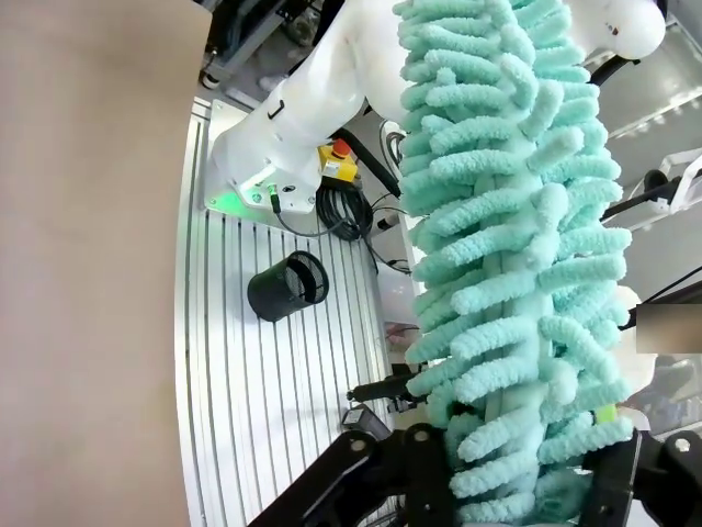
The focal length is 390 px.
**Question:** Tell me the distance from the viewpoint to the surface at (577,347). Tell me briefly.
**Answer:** The range from the camera to the surface at (577,347) is 94 millimetres.

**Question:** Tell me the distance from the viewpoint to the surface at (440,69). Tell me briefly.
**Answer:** The range from the camera to the surface at (440,69) is 112 millimetres.

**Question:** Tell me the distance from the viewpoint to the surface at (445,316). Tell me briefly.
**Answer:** The range from the camera to the surface at (445,316) is 112 millimetres.

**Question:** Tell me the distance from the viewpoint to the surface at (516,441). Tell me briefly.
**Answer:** The range from the camera to the surface at (516,441) is 88 millimetres.

